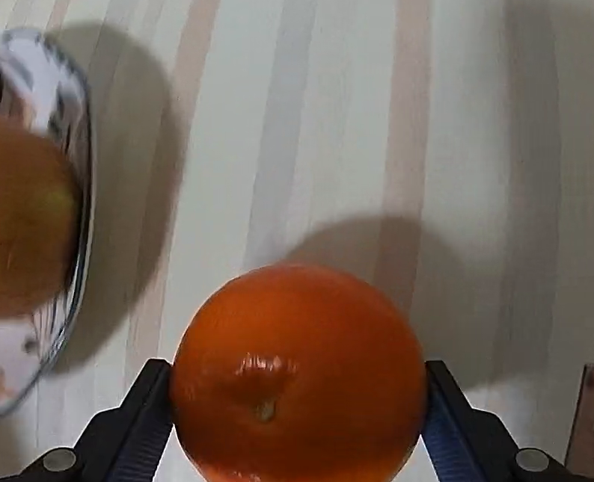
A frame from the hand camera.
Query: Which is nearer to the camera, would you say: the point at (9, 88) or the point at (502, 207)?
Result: point at (502, 207)
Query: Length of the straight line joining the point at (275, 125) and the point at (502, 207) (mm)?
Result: 79
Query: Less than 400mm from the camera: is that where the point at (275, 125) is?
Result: Yes
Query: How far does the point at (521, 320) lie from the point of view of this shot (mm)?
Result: 129
